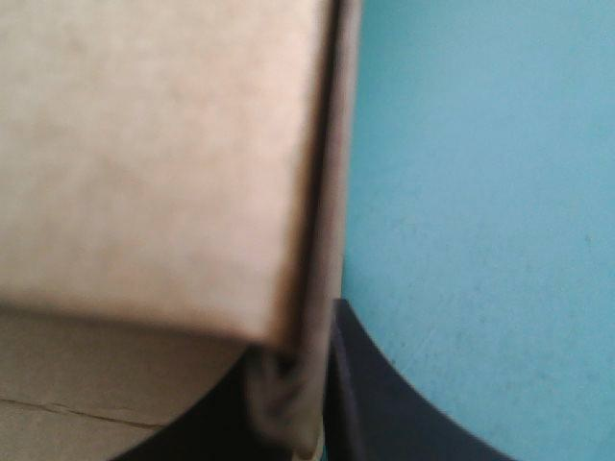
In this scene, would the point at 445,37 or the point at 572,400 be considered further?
the point at 445,37

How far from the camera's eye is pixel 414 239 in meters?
0.25

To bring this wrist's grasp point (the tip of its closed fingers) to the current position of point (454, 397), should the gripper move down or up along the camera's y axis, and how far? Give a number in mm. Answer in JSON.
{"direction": "down", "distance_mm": 54}

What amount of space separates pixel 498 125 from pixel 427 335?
13.2 centimetres

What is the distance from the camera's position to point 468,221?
25.5cm

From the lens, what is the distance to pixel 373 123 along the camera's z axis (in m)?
0.29

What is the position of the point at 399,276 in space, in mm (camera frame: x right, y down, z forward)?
(48, 35, 246)

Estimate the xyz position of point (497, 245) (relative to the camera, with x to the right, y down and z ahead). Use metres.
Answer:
(0.099, 0.019, 0.248)

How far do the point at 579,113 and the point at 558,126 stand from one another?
16mm

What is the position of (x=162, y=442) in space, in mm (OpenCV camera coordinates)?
(-19, 30, 62)

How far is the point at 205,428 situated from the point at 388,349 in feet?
0.58

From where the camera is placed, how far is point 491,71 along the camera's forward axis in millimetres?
299

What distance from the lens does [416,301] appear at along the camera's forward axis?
23.9 centimetres

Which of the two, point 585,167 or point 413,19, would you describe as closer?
point 585,167

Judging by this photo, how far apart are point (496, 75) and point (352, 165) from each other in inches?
4.31

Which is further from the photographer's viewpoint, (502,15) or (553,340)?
(502,15)

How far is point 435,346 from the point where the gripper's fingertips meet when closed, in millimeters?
127

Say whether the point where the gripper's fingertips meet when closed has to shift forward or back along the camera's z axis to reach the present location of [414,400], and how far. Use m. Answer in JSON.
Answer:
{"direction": "back", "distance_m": 0.046}

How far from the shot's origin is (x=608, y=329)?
22.4 centimetres

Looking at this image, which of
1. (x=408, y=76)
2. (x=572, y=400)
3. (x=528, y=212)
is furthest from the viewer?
(x=408, y=76)

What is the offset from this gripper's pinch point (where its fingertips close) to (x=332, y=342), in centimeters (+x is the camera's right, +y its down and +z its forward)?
(0.4, -0.5, -2.5)

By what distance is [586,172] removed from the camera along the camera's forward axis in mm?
261

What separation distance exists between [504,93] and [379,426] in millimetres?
267

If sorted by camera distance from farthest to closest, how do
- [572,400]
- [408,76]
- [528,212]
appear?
[408,76]
[528,212]
[572,400]

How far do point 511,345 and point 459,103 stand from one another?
144 millimetres

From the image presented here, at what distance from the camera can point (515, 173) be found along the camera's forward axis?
0.869ft

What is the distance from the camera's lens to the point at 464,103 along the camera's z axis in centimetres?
29.0
